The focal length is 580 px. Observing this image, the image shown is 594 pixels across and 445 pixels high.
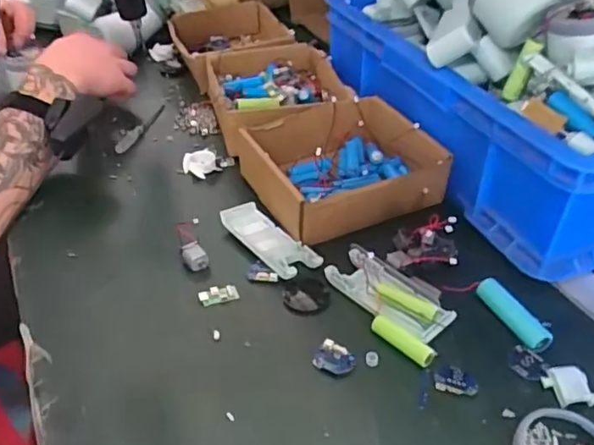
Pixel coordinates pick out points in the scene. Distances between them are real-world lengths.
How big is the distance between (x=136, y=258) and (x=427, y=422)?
28.0 cm

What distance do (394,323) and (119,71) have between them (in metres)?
0.47

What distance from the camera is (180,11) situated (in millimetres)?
873

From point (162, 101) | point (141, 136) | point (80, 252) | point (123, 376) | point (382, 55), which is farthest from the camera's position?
point (162, 101)

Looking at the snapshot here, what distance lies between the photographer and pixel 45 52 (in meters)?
0.70

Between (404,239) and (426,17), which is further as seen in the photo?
(426,17)

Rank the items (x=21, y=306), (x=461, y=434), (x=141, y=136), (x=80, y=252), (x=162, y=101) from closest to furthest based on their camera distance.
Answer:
(x=461, y=434), (x=21, y=306), (x=80, y=252), (x=141, y=136), (x=162, y=101)

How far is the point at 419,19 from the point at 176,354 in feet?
1.41

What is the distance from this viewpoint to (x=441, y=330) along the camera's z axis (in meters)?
0.44

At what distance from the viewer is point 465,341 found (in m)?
0.43

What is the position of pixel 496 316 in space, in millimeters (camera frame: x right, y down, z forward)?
(153, 73, 451)

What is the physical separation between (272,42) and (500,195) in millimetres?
373

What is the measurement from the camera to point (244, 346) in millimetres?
435

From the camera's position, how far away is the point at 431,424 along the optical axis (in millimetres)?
386

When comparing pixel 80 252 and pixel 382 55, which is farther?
pixel 382 55

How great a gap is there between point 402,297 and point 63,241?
0.31m

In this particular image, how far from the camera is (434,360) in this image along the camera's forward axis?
0.42 metres

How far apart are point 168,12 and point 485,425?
28.95 inches

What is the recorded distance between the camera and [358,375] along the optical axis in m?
0.42

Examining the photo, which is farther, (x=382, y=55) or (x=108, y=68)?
(x=108, y=68)

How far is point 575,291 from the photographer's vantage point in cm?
47.8

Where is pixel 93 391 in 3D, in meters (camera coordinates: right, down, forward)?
(-0.145, 0.121, 0.405)

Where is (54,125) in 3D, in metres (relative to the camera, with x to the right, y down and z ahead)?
(-0.236, -0.094, 0.560)
